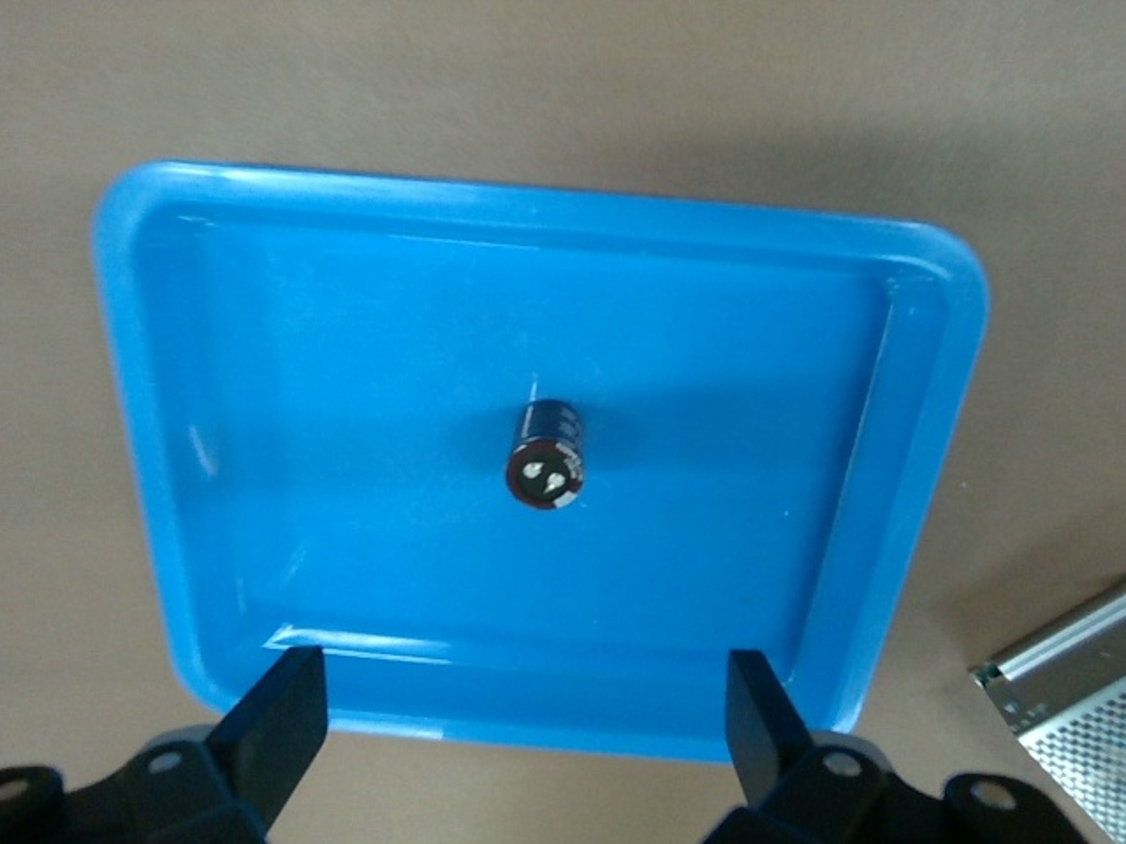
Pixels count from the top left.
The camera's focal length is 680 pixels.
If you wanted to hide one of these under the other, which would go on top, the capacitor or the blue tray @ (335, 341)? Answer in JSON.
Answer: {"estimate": "the blue tray"}
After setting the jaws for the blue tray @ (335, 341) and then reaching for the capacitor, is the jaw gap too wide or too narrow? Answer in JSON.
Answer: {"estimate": "too wide"}
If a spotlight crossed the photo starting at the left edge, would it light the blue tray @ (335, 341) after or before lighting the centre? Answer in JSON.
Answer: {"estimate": "before"}
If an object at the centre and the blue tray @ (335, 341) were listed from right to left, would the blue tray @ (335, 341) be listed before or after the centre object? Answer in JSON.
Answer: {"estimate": "after"}
